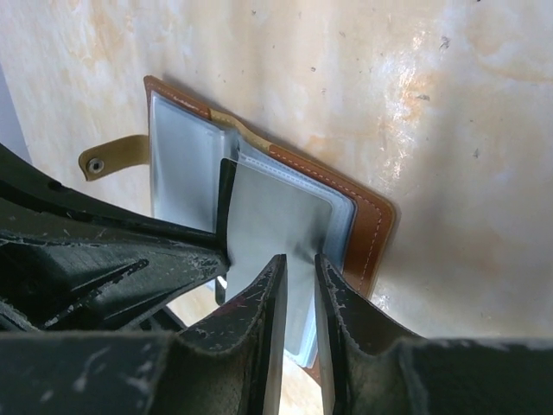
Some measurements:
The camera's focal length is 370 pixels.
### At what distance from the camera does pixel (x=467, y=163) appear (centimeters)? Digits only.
9.9

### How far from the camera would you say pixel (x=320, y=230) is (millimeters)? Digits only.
145

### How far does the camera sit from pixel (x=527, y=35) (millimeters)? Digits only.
80

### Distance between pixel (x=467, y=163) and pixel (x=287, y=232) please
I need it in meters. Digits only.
0.078

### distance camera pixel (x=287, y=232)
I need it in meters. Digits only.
0.156

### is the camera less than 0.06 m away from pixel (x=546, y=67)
nope

